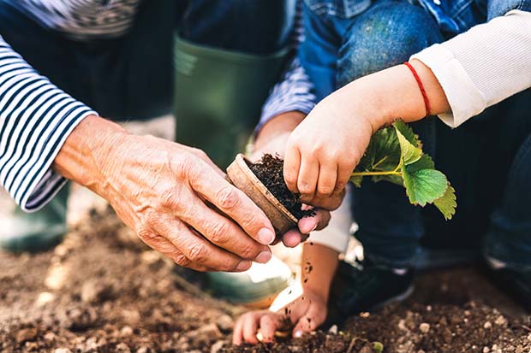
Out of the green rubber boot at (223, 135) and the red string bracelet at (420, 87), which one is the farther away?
the green rubber boot

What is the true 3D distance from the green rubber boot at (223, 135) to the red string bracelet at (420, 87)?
~41.4 cm

